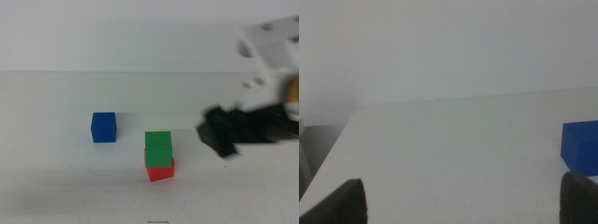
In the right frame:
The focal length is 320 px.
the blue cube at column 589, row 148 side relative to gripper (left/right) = right
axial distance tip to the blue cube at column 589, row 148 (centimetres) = 23.6
